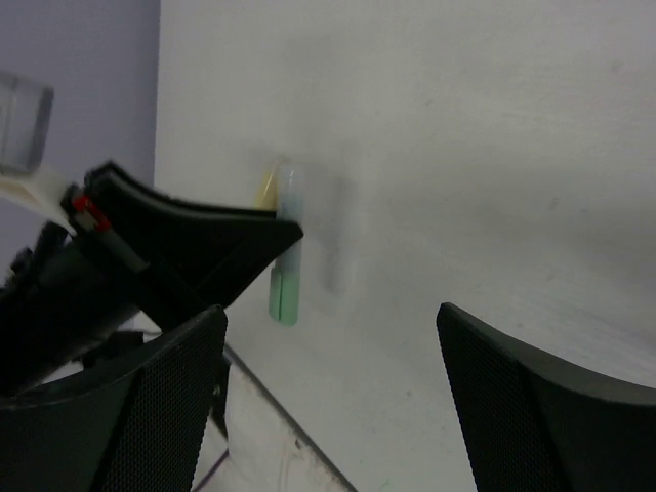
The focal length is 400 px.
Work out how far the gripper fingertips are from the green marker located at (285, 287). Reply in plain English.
The Euclidean distance from the gripper fingertips to the green marker located at (285, 287) is 15.2 cm.
